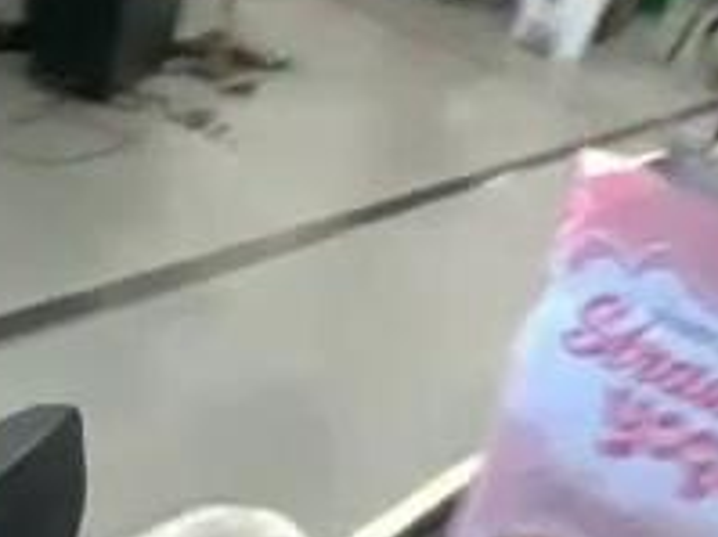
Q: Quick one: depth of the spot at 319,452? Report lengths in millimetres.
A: about 2284 millimetres
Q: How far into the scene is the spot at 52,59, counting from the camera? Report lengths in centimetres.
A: about 376.0 centimetres
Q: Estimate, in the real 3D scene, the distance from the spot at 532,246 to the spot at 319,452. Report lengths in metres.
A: about 1.451 metres
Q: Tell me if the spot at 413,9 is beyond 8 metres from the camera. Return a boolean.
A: false
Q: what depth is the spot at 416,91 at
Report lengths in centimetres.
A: about 469.7 centimetres
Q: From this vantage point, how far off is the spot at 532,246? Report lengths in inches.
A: about 139.1 inches
